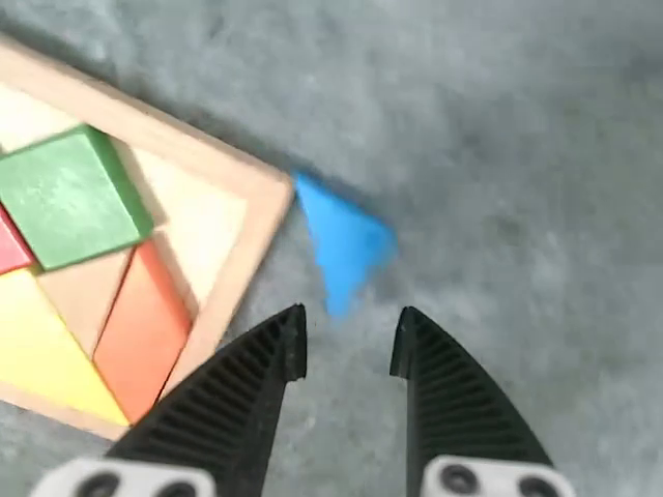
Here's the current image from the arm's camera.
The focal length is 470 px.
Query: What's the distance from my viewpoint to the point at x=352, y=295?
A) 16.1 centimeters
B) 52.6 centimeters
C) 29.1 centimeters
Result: A
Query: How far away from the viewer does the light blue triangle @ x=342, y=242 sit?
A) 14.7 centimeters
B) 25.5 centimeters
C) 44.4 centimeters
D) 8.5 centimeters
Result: A
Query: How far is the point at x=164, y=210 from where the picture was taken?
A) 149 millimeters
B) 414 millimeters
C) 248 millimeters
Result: A
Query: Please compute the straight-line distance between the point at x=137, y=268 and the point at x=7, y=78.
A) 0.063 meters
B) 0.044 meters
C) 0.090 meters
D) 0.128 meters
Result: A
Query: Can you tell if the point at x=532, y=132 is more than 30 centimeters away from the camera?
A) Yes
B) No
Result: B
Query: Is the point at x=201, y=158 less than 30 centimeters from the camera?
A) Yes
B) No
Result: A
